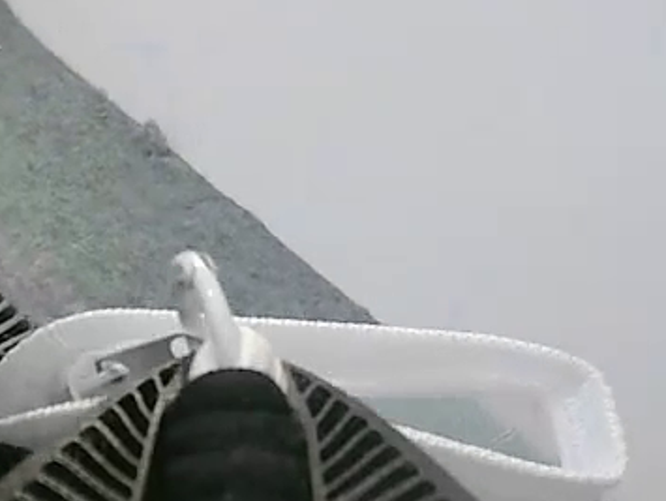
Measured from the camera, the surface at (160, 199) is 60cm away.
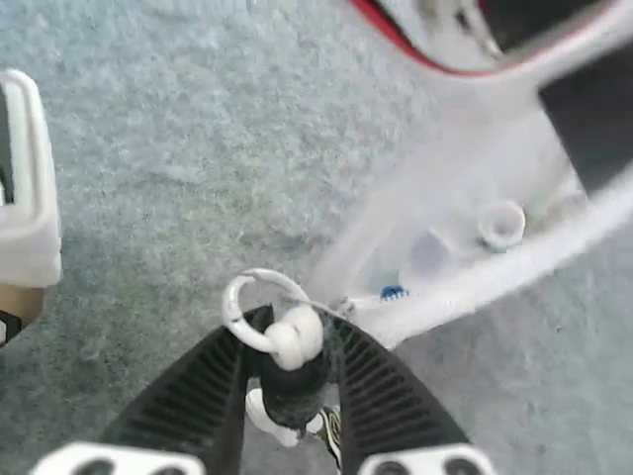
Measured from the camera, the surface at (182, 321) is 22cm away.
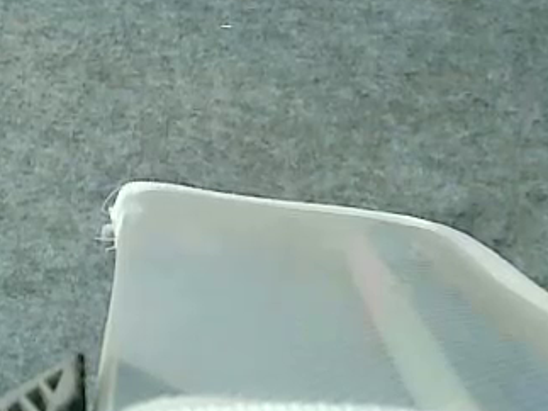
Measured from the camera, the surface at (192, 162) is 32cm away.
